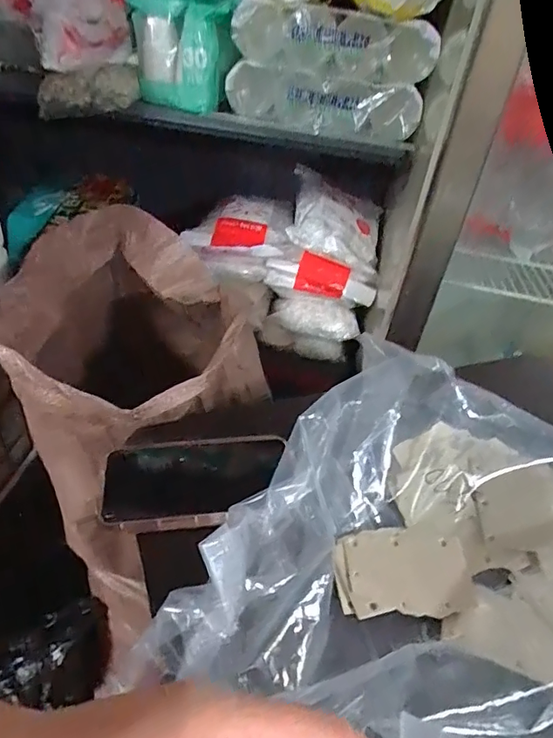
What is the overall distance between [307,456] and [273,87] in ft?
1.942

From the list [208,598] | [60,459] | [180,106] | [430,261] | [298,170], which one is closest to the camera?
[208,598]

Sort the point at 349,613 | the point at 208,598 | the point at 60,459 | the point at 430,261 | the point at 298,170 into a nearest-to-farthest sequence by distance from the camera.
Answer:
the point at 208,598, the point at 349,613, the point at 60,459, the point at 430,261, the point at 298,170

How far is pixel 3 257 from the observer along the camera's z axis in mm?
754

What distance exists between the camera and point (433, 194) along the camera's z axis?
576 millimetres

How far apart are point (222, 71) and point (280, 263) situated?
0.307 metres

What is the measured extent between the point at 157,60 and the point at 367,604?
0.777m

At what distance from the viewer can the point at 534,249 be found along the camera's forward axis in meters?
0.839

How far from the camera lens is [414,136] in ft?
2.466

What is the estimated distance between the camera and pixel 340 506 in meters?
0.396

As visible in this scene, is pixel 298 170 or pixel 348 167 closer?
pixel 348 167

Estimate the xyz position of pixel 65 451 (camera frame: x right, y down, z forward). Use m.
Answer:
(-0.220, 0.086, 0.523)

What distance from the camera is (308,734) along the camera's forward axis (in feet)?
0.486

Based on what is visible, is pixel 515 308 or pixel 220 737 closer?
pixel 220 737

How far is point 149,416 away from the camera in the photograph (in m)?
0.453

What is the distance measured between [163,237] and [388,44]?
40.4 cm

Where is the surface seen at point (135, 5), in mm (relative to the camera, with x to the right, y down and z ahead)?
(-193, -497, 678)

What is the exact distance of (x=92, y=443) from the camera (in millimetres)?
483

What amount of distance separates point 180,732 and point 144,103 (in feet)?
2.572

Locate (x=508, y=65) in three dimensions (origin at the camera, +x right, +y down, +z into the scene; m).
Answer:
(0.220, -0.288, 0.478)

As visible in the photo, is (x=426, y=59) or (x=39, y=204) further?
(x=39, y=204)

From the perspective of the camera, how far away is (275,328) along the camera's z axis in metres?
0.969

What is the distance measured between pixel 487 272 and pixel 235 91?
1.523 feet
